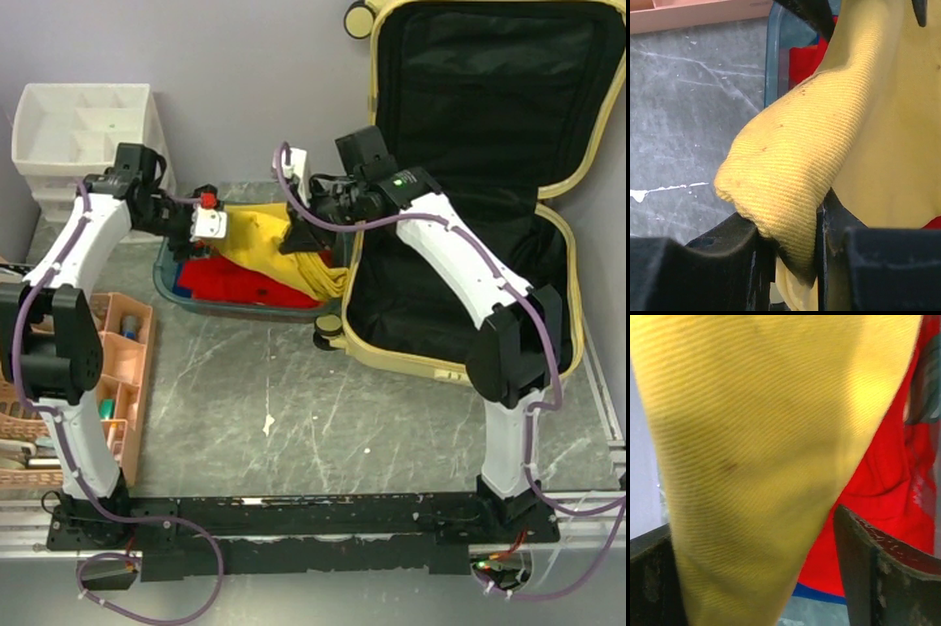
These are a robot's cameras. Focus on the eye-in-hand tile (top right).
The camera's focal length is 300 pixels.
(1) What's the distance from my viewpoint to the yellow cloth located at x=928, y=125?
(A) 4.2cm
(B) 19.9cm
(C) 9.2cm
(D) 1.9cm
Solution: B
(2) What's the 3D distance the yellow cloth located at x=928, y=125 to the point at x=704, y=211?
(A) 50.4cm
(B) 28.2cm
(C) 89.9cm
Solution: B
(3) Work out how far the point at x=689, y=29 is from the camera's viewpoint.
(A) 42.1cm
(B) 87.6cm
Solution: A
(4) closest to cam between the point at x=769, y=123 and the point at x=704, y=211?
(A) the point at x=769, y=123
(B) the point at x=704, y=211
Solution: A
